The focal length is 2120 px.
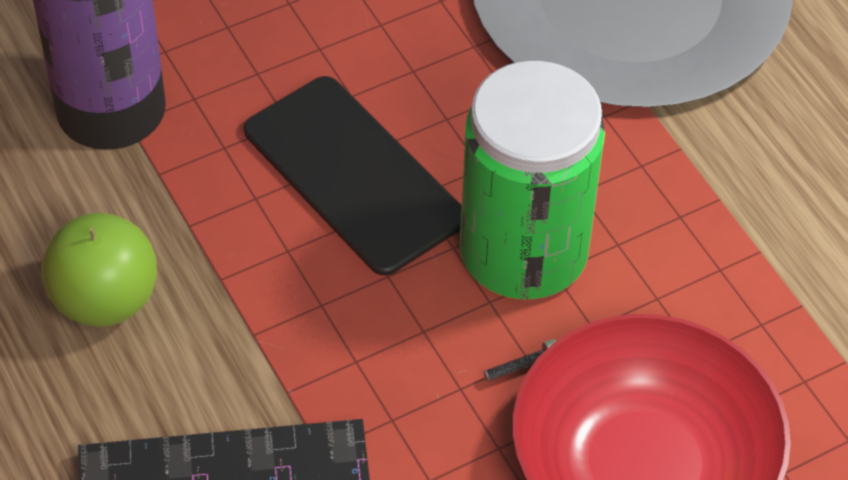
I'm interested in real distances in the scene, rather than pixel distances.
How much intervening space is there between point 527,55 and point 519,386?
26.3cm

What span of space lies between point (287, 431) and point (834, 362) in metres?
0.351

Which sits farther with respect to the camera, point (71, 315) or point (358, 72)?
point (358, 72)

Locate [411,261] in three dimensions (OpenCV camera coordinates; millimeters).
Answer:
(-8, 14, 1389)

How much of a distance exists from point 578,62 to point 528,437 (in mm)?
318

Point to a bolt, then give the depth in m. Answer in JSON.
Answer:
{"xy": [516, 363], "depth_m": 1.335}

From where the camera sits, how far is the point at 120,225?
133.1cm

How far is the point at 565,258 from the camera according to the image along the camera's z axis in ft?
4.408

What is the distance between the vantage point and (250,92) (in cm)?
147.4

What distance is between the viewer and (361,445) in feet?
4.256

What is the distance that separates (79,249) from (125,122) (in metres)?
0.139

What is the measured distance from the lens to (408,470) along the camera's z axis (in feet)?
4.268

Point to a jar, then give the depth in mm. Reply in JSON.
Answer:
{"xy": [530, 179], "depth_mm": 1268}

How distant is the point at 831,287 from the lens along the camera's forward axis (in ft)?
4.547

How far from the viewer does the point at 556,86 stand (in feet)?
4.224

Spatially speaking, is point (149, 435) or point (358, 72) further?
point (358, 72)

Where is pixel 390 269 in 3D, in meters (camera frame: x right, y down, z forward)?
(-0.022, 0.019, 1.380)

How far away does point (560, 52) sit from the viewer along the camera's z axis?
1.487 meters
